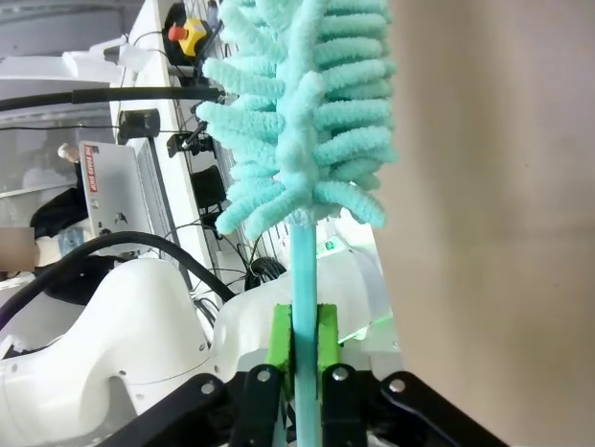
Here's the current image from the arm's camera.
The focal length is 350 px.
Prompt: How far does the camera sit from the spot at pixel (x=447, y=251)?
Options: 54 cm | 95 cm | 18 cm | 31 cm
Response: 31 cm

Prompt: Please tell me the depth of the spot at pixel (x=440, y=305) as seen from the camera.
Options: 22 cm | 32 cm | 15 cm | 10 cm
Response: 32 cm

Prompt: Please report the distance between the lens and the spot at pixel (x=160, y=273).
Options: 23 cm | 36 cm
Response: 36 cm

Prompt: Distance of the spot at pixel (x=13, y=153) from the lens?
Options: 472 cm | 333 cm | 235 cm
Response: 235 cm

